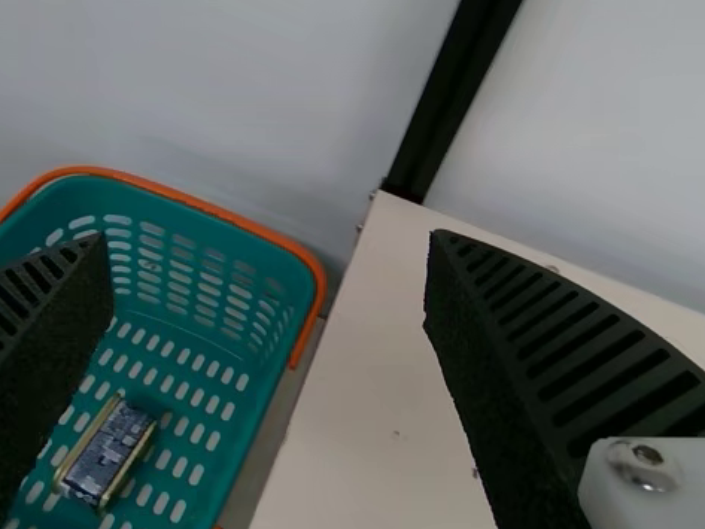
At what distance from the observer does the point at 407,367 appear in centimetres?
43.5

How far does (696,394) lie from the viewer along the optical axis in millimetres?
86

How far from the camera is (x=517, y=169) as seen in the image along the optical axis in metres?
0.536

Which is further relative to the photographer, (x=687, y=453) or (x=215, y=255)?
(x=215, y=255)

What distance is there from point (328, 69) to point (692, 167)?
312 millimetres

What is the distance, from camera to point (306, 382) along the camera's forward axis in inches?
16.05

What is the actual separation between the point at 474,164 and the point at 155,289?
359mm

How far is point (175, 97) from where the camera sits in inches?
22.68

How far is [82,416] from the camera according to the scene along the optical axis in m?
0.578

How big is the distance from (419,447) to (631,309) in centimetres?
24.8

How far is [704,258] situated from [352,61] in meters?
0.368

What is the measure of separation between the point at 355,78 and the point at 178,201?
200 millimetres

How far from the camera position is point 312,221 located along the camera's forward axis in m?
0.663

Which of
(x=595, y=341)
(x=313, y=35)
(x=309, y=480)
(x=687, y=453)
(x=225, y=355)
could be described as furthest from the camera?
(x=225, y=355)

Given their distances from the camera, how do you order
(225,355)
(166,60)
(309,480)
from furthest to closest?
(225,355) > (166,60) > (309,480)

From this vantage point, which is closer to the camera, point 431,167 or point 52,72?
point 431,167

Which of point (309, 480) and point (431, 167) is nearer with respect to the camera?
point (309, 480)

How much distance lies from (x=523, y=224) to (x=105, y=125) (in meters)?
0.464

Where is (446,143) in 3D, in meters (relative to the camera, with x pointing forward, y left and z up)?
(0.485, -0.077, 0.100)

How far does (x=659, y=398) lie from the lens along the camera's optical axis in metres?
0.087

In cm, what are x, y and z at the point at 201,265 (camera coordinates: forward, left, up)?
(58.2, 15.3, -0.1)

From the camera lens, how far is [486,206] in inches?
22.64

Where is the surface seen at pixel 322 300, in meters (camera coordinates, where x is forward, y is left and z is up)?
(0.483, 0.025, -0.029)
